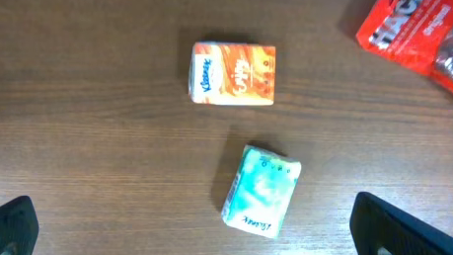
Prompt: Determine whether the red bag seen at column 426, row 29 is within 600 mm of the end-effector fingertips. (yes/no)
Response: Yes.

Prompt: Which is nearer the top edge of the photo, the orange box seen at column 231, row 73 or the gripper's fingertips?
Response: The orange box seen at column 231, row 73.

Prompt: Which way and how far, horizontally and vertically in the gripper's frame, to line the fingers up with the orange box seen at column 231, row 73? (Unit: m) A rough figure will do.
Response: 0.03 m right and 0.04 m down.

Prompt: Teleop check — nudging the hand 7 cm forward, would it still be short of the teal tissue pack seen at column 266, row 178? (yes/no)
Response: Yes.

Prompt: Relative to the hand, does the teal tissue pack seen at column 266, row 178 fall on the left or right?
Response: Right.

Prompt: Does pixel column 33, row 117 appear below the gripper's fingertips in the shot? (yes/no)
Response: No.

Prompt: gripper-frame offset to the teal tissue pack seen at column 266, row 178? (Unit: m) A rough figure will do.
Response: 0.07 m right, 0.12 m down and 0.16 m forward.

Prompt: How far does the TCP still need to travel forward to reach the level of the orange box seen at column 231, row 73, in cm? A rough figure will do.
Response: 20 cm.

